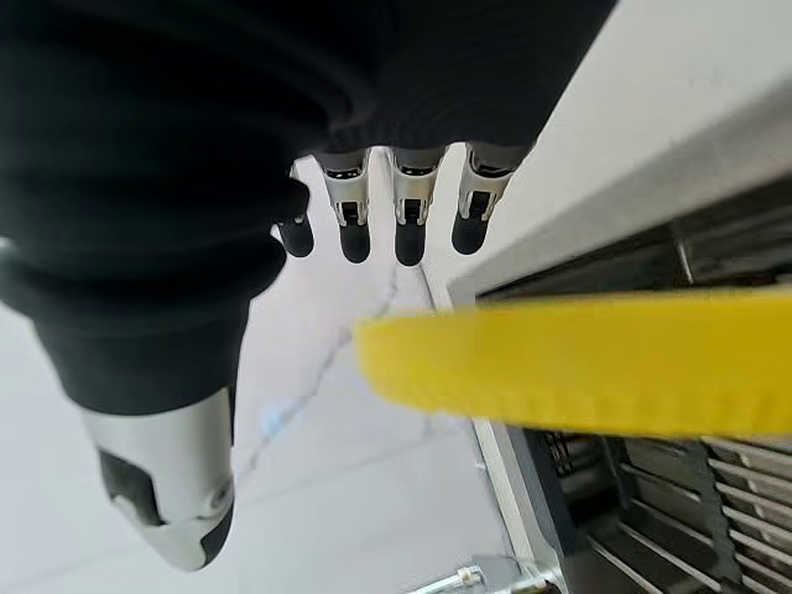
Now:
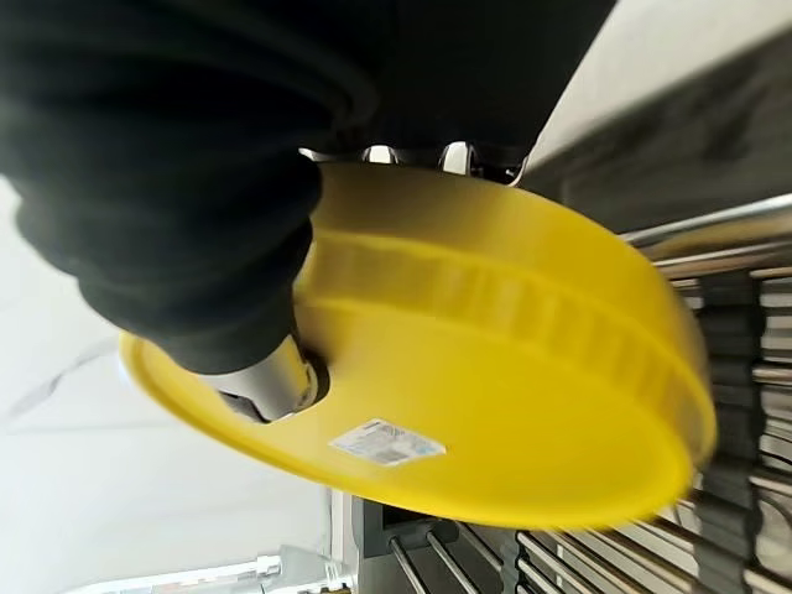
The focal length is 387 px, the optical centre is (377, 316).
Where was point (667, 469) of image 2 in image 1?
out of view
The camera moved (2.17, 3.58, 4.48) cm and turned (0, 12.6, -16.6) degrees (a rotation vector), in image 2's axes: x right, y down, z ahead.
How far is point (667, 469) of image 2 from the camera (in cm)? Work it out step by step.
Same point in image 1: out of view, so can't triangulate
Estimated depth ≈ 11.4 cm
